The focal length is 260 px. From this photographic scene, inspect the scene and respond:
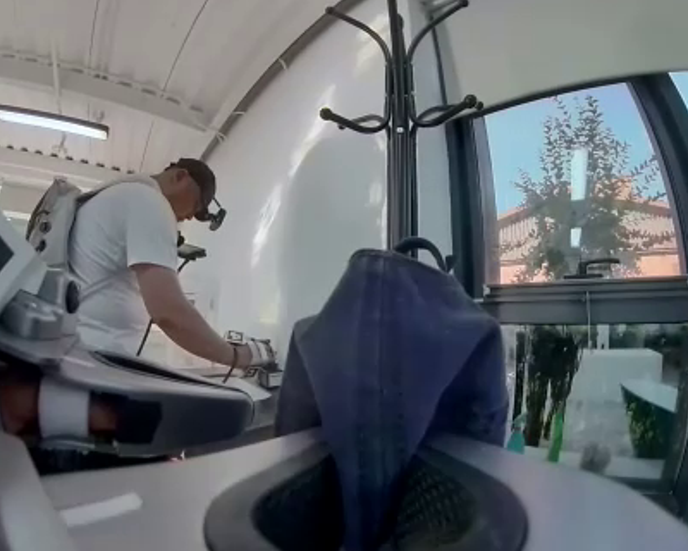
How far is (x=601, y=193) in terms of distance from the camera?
54.7 cm

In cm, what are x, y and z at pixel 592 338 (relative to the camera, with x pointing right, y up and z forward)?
(76.7, -18.3, 58.2)

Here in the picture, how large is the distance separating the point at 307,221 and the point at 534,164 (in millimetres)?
844

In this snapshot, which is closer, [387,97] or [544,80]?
[387,97]

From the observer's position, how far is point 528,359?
2.440ft

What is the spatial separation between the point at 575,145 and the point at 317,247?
94.8 cm

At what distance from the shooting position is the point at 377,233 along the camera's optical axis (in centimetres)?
74.3

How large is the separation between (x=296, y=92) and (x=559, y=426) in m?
2.036

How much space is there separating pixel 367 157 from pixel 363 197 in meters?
0.145

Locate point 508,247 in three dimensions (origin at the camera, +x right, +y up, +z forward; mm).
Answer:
(524, 100, 739)

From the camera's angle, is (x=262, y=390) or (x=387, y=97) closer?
(x=387, y=97)

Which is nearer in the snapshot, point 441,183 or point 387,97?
point 387,97

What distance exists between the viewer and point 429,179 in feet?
2.582

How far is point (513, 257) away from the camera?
0.724 meters

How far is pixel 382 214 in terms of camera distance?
2.422 ft

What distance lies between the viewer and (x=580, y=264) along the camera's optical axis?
1.892ft

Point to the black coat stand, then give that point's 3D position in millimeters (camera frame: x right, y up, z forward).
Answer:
[394,121], at (79, 257, 397)

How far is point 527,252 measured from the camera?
696 mm
